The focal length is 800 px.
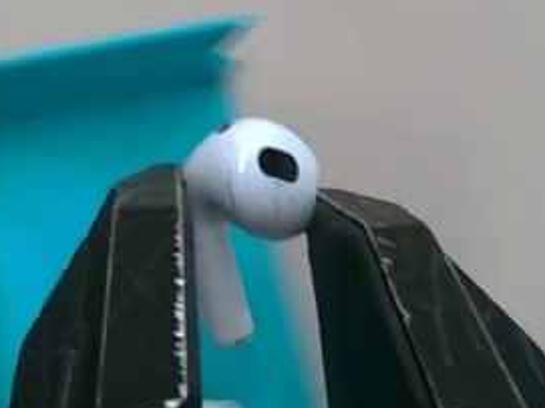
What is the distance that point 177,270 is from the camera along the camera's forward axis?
0.071 metres

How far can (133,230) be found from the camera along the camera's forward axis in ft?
0.250

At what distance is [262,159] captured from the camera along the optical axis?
9.6 centimetres

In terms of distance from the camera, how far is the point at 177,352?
0.208ft

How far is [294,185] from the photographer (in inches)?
3.69

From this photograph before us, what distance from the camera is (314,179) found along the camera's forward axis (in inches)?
3.79

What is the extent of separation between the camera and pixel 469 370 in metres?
0.067

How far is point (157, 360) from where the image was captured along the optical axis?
0.063m

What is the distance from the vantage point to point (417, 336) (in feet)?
0.225

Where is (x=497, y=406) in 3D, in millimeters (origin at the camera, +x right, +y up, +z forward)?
(17, -16, 65)

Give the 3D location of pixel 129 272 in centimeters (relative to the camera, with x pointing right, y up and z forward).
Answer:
(-1.3, -0.6, 7.0)
